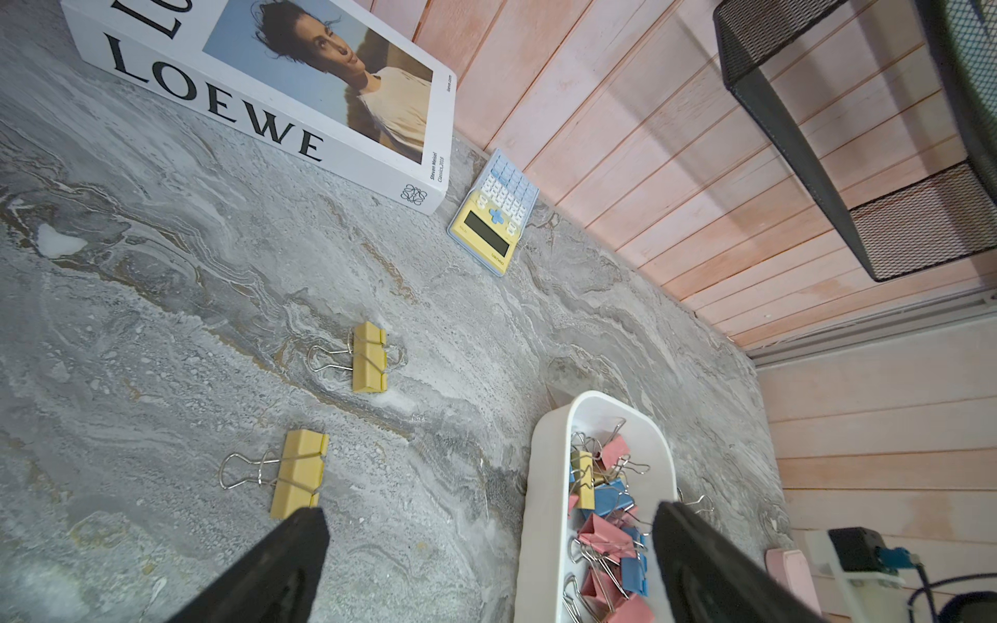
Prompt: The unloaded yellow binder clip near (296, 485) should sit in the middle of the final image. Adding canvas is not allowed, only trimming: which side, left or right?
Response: right

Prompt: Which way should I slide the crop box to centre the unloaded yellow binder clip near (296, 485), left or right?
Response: left

